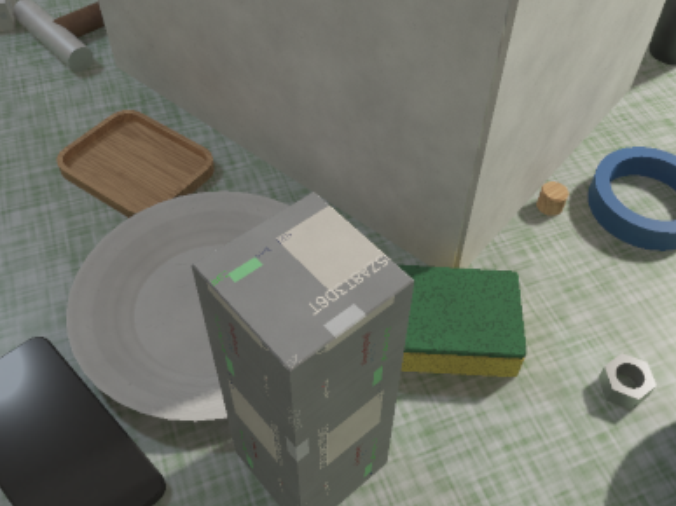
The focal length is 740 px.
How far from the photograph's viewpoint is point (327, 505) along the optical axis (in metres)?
0.46

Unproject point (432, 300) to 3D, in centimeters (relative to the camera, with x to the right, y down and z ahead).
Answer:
(6.9, 3.5, 53.4)

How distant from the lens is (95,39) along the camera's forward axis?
777 millimetres

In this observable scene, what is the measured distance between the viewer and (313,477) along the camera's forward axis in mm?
406

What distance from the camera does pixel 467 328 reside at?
0.52 m

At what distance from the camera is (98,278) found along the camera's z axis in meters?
0.57

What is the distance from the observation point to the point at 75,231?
615mm

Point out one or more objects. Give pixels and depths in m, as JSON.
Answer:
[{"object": "tray", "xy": [135, 163], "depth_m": 0.660}, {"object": "box", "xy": [306, 353], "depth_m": 0.306}, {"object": "cylinder", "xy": [552, 198], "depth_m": 0.614}]

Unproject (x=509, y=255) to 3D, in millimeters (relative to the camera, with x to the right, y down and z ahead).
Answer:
(142, 2, 603)

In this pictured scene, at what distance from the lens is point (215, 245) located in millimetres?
602

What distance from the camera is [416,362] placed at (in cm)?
52.2

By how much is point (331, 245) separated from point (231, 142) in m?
0.37

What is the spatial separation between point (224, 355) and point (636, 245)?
1.280 ft
